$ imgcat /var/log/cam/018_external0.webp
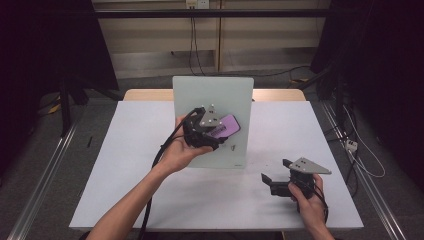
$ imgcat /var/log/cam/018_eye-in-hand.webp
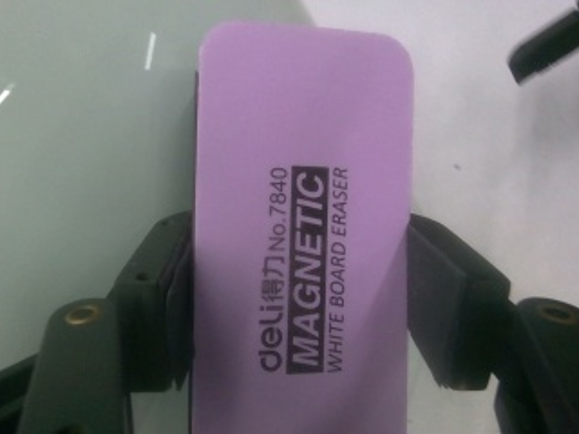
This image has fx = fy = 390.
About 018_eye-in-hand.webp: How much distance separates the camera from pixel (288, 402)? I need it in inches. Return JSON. {"estimate_in": 3.1}
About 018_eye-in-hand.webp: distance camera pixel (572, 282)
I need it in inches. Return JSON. {"estimate_in": 9.0}
